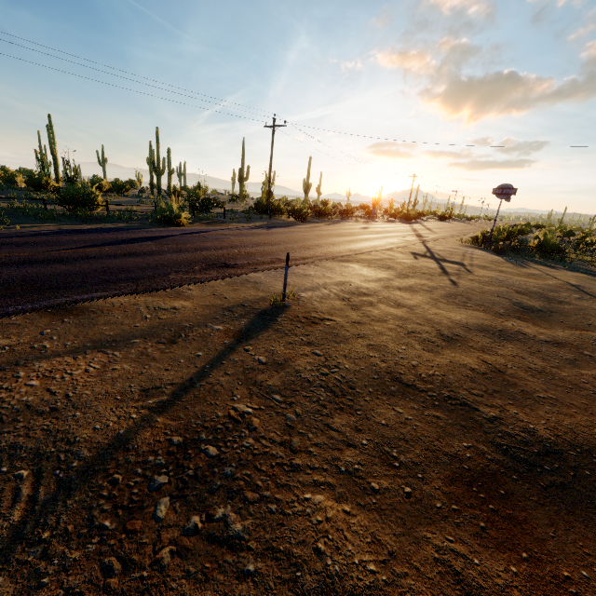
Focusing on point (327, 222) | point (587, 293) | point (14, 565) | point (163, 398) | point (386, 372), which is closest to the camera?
point (14, 565)

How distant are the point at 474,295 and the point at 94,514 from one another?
10.1 m

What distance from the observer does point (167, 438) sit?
2865mm

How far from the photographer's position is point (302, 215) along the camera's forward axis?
26.5 meters

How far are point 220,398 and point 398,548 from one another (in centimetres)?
221

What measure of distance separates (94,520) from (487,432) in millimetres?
3992

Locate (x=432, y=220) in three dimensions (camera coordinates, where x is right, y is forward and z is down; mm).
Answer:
(29831, 66062, -17238)

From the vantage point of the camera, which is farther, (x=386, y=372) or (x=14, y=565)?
(x=386, y=372)

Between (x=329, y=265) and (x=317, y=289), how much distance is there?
3118 millimetres

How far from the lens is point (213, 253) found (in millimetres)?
10227

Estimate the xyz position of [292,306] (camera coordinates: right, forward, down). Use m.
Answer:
(-0.11, 6.42, 0.19)

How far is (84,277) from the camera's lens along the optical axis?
6582 mm

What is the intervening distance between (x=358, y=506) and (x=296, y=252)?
33.6ft

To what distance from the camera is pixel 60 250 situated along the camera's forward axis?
28.2ft

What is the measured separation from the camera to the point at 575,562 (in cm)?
236

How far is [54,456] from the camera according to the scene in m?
2.53

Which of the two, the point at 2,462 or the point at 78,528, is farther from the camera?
the point at 2,462

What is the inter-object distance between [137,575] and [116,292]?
5.11 meters

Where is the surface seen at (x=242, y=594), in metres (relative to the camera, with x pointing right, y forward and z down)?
(-0.34, 1.84, 1.83)

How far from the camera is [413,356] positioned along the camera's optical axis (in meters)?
5.05

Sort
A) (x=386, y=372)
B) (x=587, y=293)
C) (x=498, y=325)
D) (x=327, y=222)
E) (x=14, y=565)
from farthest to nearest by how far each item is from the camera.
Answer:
(x=327, y=222) > (x=587, y=293) > (x=498, y=325) > (x=386, y=372) > (x=14, y=565)

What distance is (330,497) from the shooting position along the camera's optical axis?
99.0 inches

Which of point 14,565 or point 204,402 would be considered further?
point 204,402
